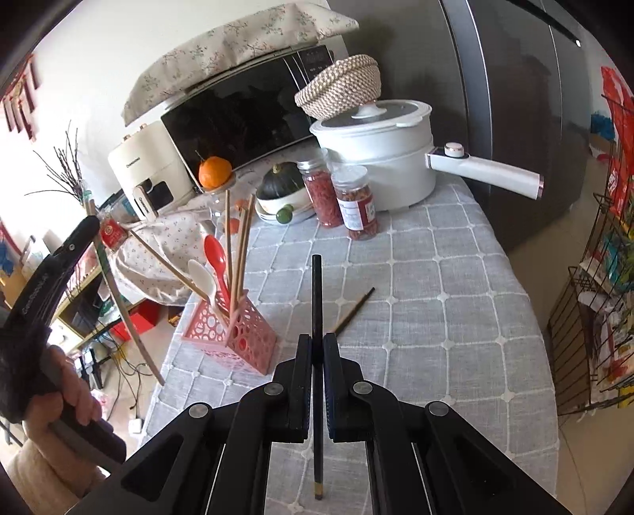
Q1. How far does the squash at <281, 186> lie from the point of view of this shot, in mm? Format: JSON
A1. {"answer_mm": 473}

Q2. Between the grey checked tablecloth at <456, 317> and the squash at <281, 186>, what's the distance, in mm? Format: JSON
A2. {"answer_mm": 399}

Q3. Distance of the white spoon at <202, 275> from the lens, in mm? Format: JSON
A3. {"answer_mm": 280}

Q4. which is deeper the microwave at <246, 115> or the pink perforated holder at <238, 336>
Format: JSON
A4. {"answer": "microwave"}

